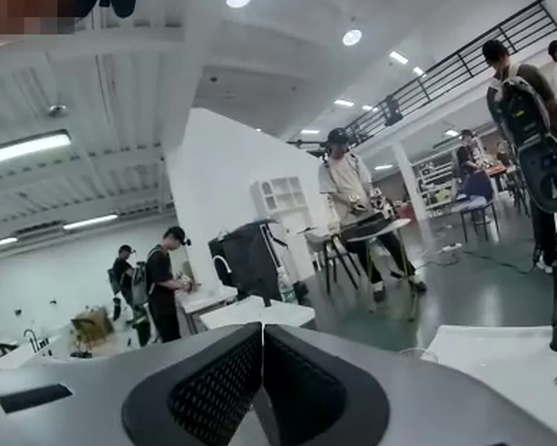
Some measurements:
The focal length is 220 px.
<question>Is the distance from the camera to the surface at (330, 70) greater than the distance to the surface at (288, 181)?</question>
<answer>yes</answer>
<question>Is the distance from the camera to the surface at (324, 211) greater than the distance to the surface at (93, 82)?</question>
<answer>yes</answer>
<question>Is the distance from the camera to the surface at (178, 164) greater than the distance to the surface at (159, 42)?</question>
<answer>yes</answer>
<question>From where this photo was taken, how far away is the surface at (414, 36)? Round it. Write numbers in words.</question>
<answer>four hundred eleven centimetres</answer>
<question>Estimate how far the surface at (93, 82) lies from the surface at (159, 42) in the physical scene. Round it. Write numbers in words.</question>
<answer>seventy-six centimetres</answer>
